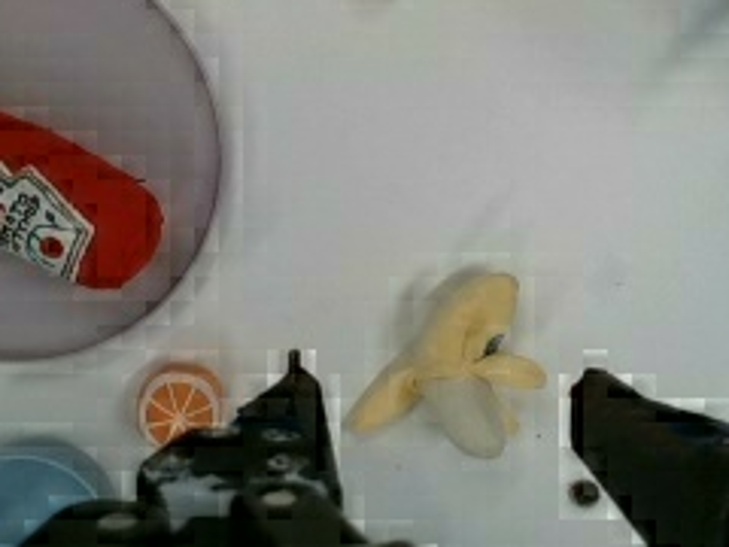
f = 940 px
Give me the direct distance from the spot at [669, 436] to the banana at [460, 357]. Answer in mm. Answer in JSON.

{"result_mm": 408}

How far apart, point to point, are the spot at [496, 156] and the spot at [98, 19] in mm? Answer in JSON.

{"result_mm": 251}

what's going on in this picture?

a black gripper is over a white surface with a soft peeled toy banana between its fingers, and a red ketchup toy on a round plate, an orange slice and something blue off to the left.

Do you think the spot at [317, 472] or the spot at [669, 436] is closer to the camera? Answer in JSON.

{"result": "spot at [317, 472]"}

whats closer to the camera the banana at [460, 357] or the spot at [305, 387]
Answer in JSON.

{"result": "spot at [305, 387]"}

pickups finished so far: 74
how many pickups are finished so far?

74 pickups

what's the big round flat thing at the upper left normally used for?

serving or holding food

